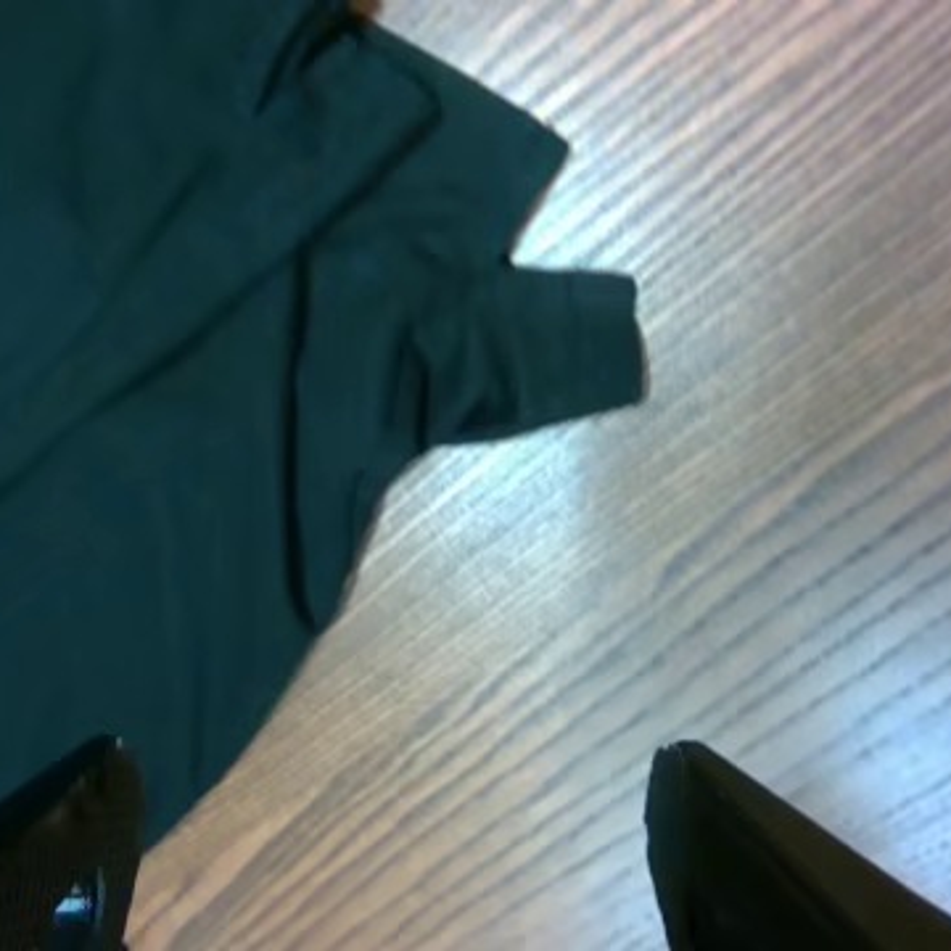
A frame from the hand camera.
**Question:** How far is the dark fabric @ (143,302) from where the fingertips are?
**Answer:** 25.1cm away.

